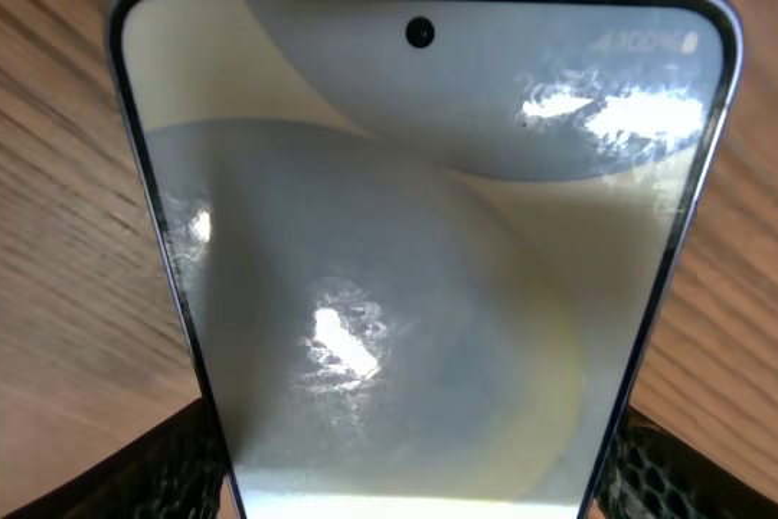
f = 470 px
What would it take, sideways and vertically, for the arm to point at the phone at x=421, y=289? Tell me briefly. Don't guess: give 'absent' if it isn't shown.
Move the gripper 0.0 in right and 1.5 in up.
